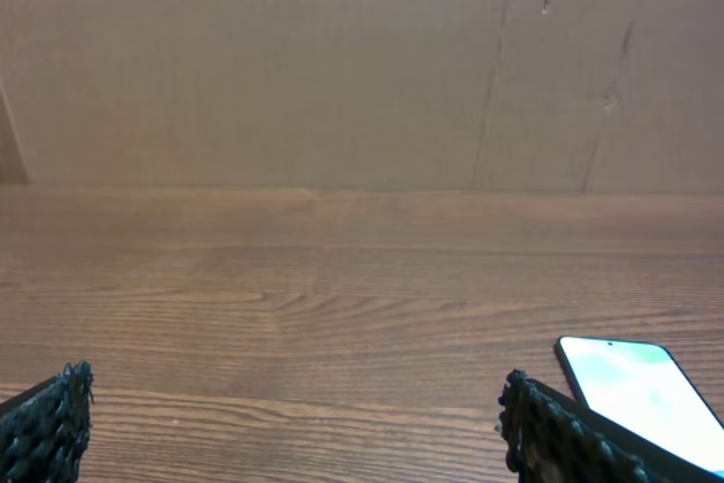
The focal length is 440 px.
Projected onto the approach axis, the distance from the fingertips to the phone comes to 15.3 cm.
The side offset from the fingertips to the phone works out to 22.5 cm right.
